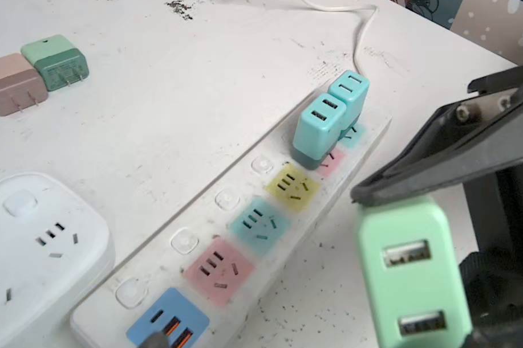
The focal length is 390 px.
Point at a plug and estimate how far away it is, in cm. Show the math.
Position in the image: (405, 240)
Endpoints: (368, 294), (459, 273)
Apparent size = √((459 − 368)² + (294 − 273)²) = 93 px
Real size ≈ 2.5 cm
Distance = focal length × real size ÷ apparent size = 390 × 2.5 ÷ 93 = 10.5 cm
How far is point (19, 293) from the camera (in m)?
0.222
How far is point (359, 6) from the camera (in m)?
0.592
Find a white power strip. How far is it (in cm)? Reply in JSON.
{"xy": [185, 290], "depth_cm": 24.0}
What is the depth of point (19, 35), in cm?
41.2
